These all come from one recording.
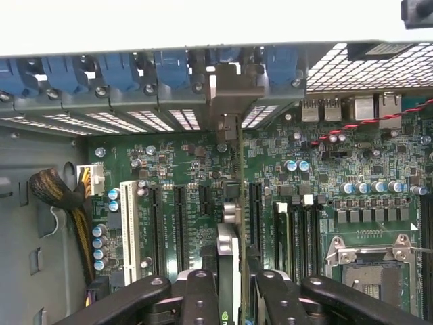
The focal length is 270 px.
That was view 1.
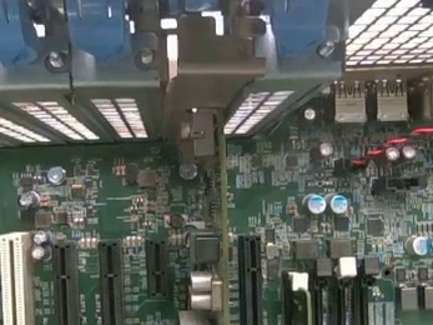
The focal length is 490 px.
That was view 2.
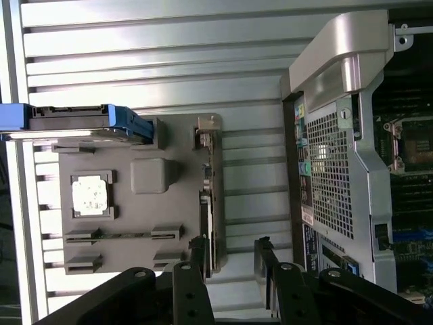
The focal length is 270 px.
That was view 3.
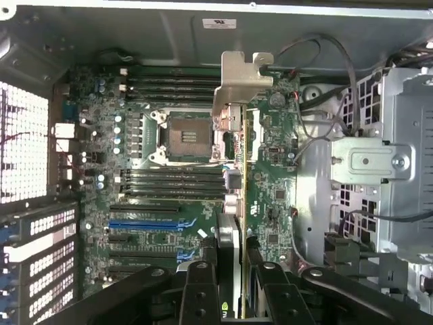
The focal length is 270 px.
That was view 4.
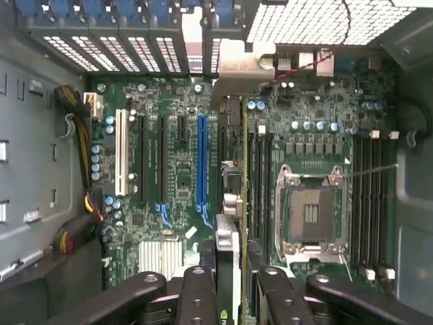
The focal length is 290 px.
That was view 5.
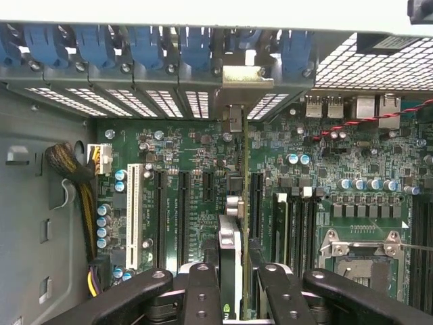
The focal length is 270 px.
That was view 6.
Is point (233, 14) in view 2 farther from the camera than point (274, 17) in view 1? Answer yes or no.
Yes
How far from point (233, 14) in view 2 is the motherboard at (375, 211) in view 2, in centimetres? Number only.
14.4
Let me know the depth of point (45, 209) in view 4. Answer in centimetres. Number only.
28.2
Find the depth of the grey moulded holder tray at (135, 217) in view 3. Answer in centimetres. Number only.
35.5
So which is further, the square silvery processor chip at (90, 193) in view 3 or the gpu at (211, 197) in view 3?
square silvery processor chip
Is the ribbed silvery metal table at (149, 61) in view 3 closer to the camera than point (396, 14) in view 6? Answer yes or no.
No
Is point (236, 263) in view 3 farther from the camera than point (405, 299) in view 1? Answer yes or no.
Yes
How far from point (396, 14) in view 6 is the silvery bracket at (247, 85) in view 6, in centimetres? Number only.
5.8
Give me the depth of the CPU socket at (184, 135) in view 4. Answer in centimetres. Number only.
34.8
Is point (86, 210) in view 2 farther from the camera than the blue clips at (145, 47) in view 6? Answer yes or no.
Yes
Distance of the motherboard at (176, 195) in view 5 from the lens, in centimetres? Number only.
29.8
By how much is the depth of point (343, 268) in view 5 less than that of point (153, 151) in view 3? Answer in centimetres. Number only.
4.7
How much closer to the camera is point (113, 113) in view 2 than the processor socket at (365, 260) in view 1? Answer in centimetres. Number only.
7.4
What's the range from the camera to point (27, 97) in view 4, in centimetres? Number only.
27.4
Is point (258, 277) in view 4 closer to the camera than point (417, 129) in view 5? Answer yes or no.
Yes
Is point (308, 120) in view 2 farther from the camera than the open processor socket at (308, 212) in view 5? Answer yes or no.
No
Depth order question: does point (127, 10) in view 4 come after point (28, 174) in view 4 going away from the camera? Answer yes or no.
No
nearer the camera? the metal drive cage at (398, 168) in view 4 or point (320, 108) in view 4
metal drive cage at (398, 168) in view 4
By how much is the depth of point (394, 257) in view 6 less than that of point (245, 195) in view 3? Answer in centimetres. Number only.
13.3
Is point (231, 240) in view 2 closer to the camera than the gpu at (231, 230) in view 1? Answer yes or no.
No
